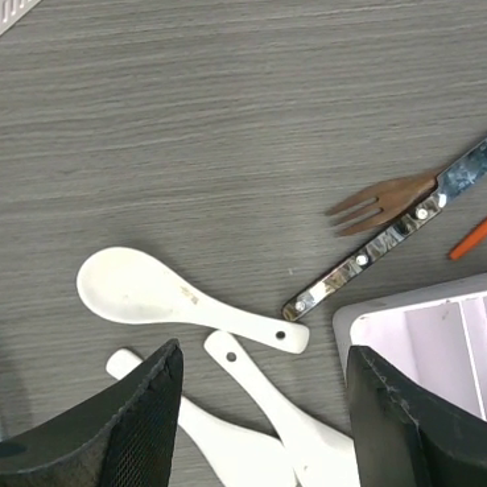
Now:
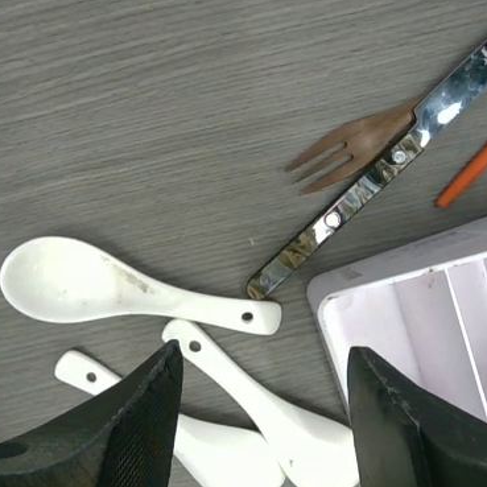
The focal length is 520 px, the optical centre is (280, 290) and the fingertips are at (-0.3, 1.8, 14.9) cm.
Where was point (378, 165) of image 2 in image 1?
[403, 219]
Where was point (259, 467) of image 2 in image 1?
[275, 471]
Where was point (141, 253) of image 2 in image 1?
[195, 271]
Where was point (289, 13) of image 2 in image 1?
[342, 90]
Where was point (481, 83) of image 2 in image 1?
out of view
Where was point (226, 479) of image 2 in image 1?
[243, 480]
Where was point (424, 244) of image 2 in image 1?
[437, 287]
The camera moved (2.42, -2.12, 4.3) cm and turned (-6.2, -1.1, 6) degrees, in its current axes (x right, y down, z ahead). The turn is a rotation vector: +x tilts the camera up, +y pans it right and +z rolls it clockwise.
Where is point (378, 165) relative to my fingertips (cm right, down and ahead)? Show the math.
In image 1: (403, 219)
Lens distortion: small
Corrected for the turn = (403, 219) rotated by (6.2, 1.1, -6) degrees = (405, 147)
Disparity in x = 405 - 378 = 27 px
Pixels from centre = 405 - 280 = 125 px
Depth = (focal length * move right - pixels from centre * move ahead) / disparity = (520 * 2.42 - 125 * 4.3) / 27 = (1258.4 - 537.5) / 27 = 720.9 / 27 = 26.7 cm
Right of the camera = (x - centre x) * depth / focal length = (378 - 280) * 26.7 / 520 = 5.0 cm
Down from the camera = (y - centre y) * depth / focal length = (165 - 290) * 26.7 / 520 = -6.4 cm
Offset = (right, down, depth) - fingertips = (5.0, -6.4, 26.7) - (-0.3, 1.8, 14.9) = (5.3, -8.2, 11.8) cm
Between the fingers? no
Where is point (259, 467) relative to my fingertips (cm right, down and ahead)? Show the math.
In image 1: (275, 471)
Lens distortion: small
Corrected for the turn = (275, 471) rotated by (6.2, 1.1, -6) degrees = (300, 409)
Disparity in y = 409 - 467 = -58 px
Pixels from centre = 409 - 290 = 119 px
Depth = (focal length * move down - pixels from centre * move ahead) / disparity = (520 * (-2.12) - 119 * 4.3) / (-58) = (-1102.4 - 511.7) / (-58) = -1614.1 / (-58) = 27.8 cm
Right of the camera = (x - centre x) * depth / focal length = (259 - 280) * 27.8 / 520 = -1.1 cm
Down from the camera = (y - centre y) * depth / focal length = (467 - 290) * 27.8 / 520 = 9.5 cm
Offset = (right, down, depth) - fingertips = (-1.1, 9.5, 27.8) - (-0.3, 1.8, 14.9) = (-0.8, 7.7, 12.9) cm
Between the fingers? no
